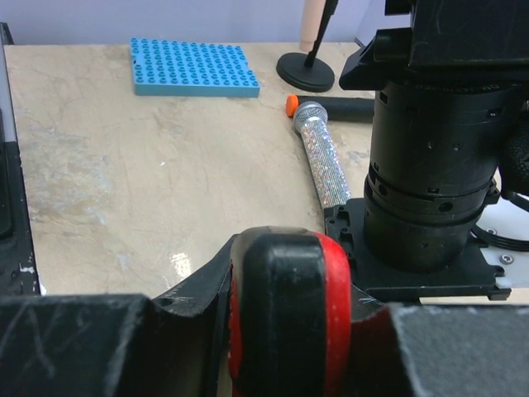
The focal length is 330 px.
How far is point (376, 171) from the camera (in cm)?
16.1
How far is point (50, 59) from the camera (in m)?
0.473
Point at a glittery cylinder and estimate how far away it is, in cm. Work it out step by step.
Position in the image: (311, 115)
Opposite edges: (309, 157), (336, 149)
Apparent size = √((336 − 309)² + (157 − 149)²) = 28 px
True size ≈ 3.8 cm
Depth = focal length × true size ÷ apparent size = 330 × 3.8 ÷ 28 = 44.8 cm
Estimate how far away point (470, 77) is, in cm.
10.2
